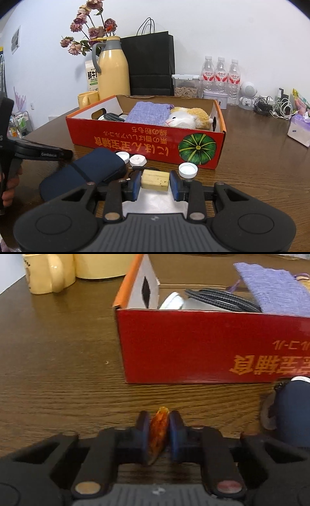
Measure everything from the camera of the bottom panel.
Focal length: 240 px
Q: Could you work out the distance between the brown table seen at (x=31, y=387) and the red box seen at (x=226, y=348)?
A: Close to 17.6 cm.
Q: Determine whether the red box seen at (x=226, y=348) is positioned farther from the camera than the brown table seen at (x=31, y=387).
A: no
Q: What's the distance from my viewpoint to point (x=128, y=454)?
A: Maybe 10.1 cm.
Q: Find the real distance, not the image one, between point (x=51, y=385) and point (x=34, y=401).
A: I'd say 2.2 cm.
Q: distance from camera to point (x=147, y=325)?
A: Point (x=147, y=325) sits about 16.4 cm away.
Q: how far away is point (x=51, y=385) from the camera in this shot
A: 20.9 cm from the camera.
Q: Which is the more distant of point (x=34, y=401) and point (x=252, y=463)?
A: Probably point (x=34, y=401).
